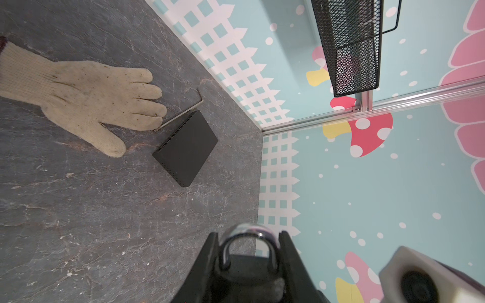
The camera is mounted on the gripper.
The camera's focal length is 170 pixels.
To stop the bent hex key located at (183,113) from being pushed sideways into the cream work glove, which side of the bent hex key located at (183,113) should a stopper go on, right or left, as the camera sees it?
left
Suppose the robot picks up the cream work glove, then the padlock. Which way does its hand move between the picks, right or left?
right
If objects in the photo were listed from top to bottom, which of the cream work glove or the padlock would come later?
the padlock
